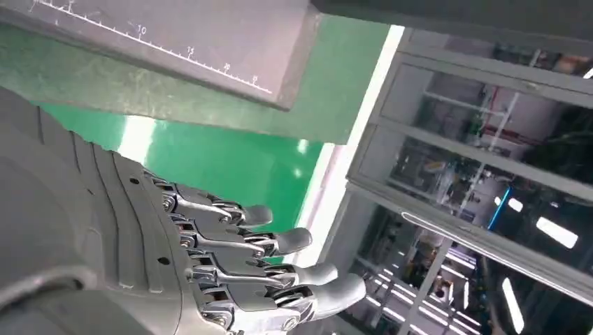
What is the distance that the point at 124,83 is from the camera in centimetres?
27.8

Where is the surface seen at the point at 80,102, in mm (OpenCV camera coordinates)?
(-185, -58, 256)

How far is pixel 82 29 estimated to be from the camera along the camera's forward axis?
0.207 m

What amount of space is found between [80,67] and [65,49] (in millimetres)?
16

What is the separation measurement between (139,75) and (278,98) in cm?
17.7

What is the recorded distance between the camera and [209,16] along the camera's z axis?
279mm

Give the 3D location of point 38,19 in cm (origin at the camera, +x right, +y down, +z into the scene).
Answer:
(-16.1, -9.4, 18.7)

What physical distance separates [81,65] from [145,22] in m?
0.066

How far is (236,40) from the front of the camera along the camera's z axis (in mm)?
315

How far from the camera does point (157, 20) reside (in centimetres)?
24.4

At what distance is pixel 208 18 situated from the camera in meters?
0.280

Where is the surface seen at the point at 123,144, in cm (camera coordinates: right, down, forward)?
(-18.7, -2.7, 32.5)

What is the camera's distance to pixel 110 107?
277 millimetres

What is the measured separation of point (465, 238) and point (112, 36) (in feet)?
7.454

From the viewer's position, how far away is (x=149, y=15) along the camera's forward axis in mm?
237

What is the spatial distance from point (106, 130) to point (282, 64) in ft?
0.709

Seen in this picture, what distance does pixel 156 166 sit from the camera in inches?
14.72
